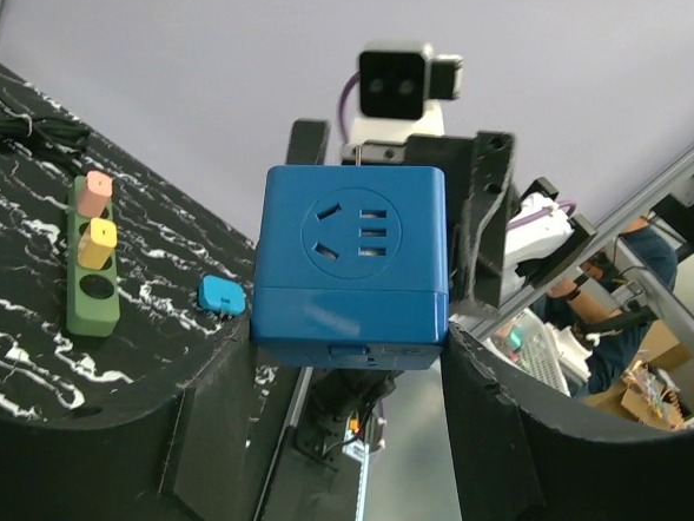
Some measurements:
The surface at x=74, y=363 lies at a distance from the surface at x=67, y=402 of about 47 centimetres.
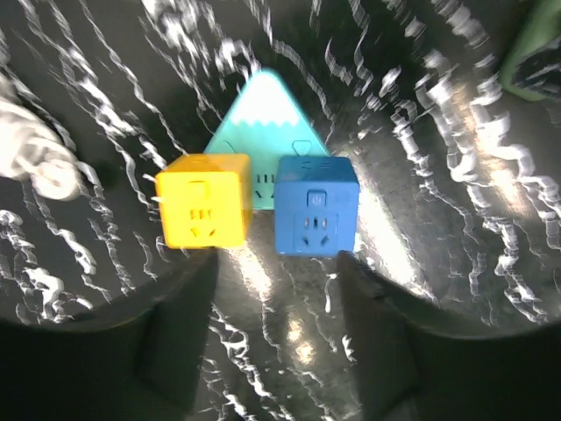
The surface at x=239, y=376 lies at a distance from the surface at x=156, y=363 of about 33 centimetres.
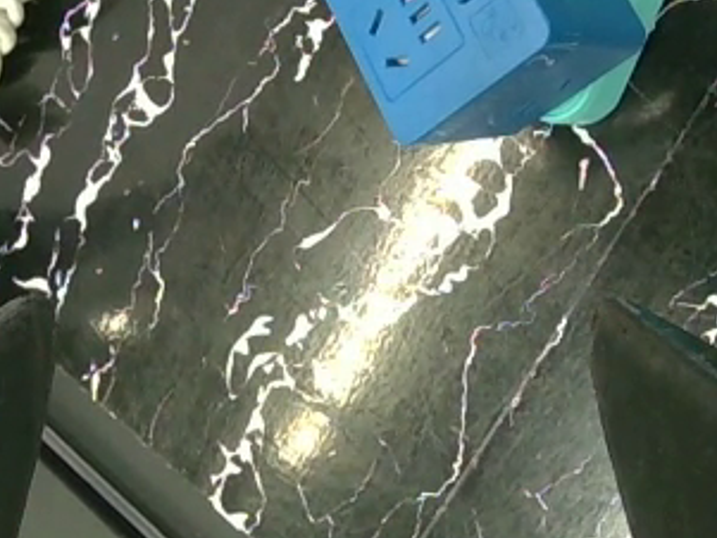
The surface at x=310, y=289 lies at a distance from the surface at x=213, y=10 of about 13 centimetres.
